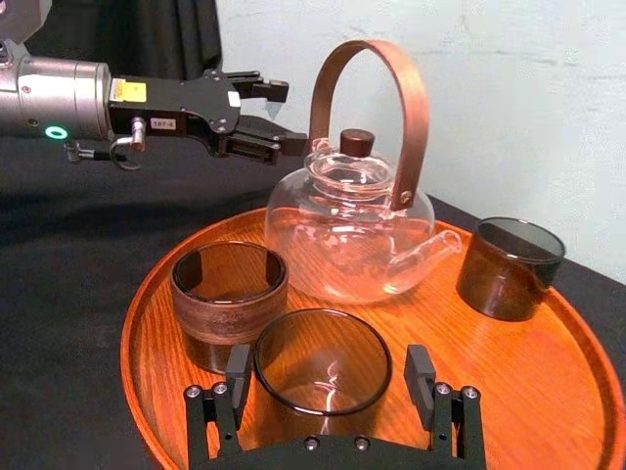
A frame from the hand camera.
Along the camera's viewing axis, the point at (532,265) is eleven inches out.
Between the point at (122,447) and the point at (55,166), the distance is eighteen inches.
Between the point at (405,46) and the point at (99,102), the one that comes first in depth is the point at (99,102).
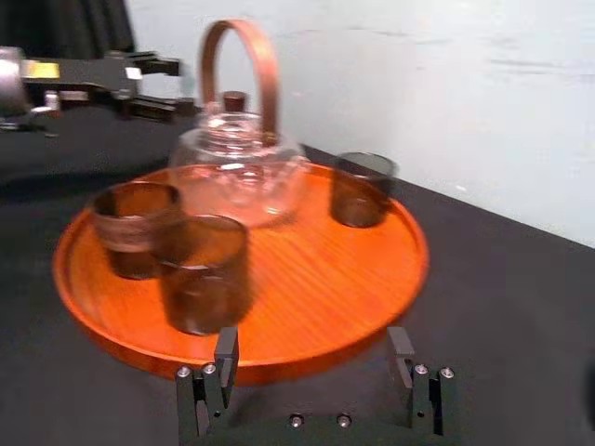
Along the camera's viewing axis, the point at (60,190) is seventeen inches out.
Between the point at (446,98) and the point at (60,190), the distance is nineteen inches.
Between the point at (73,104) and the point at (420,325), the one that comes first in depth is the point at (420,325).
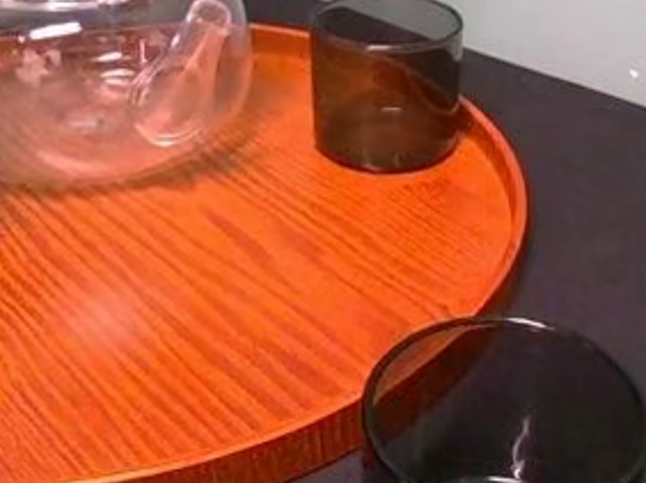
Along the camera's viewing axis, the point at (564,275) is thirteen inches out.
Between the point at (24,76) and the point at (617,268), the distance is nine inches.
Between the point at (617,268) and the point at (303,124), the one that comes first in depth is the point at (617,268).
